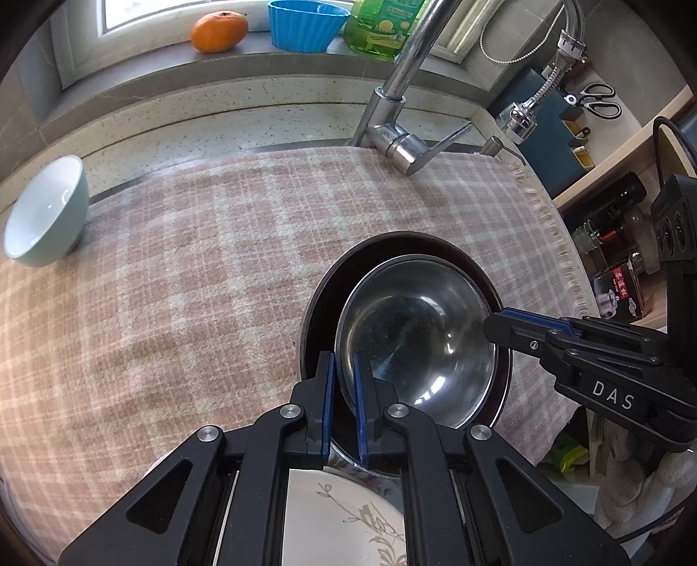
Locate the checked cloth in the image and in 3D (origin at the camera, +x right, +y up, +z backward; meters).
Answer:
(174,270), at (-0.130, 0.014, -0.177)

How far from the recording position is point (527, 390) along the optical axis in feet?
0.791

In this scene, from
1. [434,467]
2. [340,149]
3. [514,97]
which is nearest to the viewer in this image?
[434,467]

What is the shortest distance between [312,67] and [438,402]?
0.416 meters

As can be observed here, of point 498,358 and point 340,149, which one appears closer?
point 498,358

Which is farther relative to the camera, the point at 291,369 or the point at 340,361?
the point at 291,369

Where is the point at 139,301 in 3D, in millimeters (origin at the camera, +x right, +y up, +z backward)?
(-155, -9, -161)

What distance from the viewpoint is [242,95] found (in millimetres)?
271

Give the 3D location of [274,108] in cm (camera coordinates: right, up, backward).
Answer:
(-9.8, 25.8, -31.0)

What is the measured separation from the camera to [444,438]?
0.225ft

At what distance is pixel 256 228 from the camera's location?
20.8cm

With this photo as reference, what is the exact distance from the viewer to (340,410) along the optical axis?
0.121 metres

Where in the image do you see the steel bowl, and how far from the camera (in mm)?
[418,344], 162 mm

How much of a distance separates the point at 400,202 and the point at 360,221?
0.184ft

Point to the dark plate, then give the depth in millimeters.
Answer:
[318,318], 126 millimeters

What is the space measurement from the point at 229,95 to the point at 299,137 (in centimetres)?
12.0

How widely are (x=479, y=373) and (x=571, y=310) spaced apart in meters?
0.330

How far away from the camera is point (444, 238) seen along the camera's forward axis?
0.264 m

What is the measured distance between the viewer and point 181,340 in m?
0.162

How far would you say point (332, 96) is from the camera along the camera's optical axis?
329 mm
